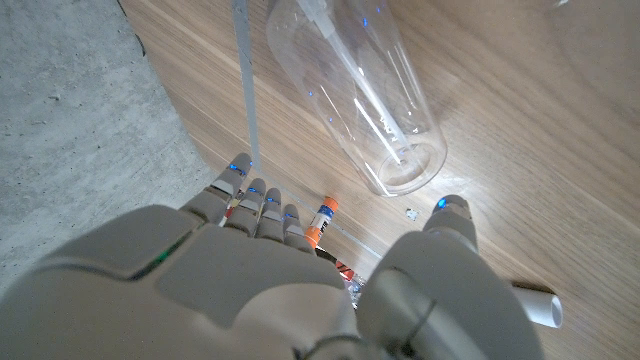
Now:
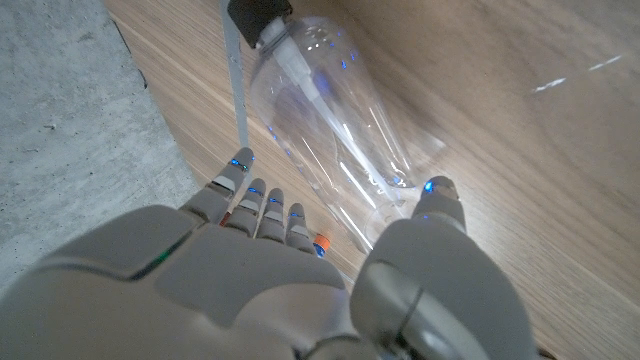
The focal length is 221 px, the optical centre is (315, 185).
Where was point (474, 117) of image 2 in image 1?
[491, 44]
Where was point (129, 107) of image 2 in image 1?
[129, 77]
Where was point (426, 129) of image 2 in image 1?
[441, 65]
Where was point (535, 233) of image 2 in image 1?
[545, 165]
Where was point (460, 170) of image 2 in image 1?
[474, 106]
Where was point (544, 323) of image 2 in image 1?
[546, 258]
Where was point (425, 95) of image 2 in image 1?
[442, 25]
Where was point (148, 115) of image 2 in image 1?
[149, 85]
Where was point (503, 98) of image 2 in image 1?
[523, 18]
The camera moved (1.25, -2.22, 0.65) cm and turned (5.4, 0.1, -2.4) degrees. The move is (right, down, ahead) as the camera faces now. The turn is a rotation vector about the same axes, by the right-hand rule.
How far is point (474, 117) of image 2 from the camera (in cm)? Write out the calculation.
Same point in image 1: (491, 44)
Lens distortion: small, but non-square pixels can throw off triangulation
Depth ≈ 12.8 cm
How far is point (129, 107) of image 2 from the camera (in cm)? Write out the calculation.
Same point in image 1: (129, 77)
Lens distortion: small, but non-square pixels can throw off triangulation
Depth ≈ 38.6 cm
